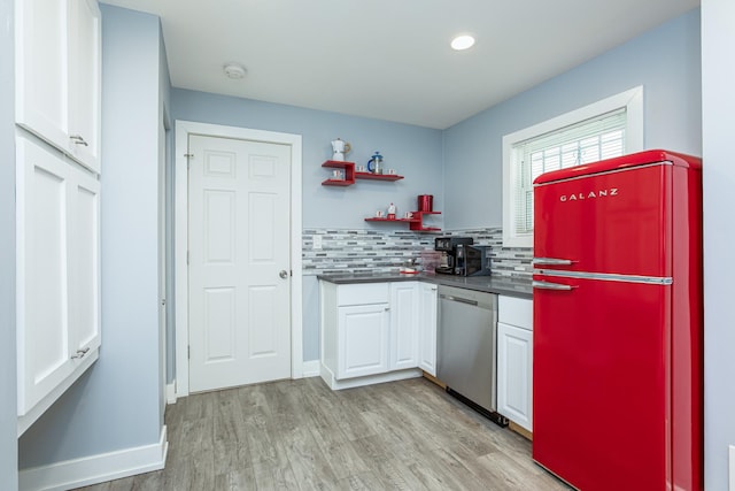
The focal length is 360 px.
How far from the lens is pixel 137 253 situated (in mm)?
1885

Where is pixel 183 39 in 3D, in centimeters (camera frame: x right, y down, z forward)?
(-113, -126, 220)

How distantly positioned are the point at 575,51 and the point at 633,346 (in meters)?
1.86

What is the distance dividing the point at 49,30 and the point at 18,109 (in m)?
0.41

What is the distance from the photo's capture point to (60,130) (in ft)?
4.42

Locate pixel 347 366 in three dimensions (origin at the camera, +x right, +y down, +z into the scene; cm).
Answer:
(-16, 97, 290)

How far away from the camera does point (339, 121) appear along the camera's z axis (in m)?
3.42

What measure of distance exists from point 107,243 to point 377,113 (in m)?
2.46

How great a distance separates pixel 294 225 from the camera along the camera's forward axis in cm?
322

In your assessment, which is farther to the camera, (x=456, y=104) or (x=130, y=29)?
(x=456, y=104)

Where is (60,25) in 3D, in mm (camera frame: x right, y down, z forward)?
(-1146, -818, 1346)

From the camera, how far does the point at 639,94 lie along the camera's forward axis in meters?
2.13

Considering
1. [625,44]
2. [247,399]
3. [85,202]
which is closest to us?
[85,202]

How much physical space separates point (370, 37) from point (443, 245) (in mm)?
1766

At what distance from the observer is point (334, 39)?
2.20 meters

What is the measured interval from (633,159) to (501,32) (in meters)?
1.14

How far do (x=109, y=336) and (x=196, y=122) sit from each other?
1812 mm

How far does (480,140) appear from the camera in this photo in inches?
133

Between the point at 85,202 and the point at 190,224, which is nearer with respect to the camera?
the point at 85,202

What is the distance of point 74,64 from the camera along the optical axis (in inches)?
58.2

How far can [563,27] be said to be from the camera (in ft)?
6.75

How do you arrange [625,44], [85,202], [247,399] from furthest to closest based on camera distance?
[247,399], [625,44], [85,202]
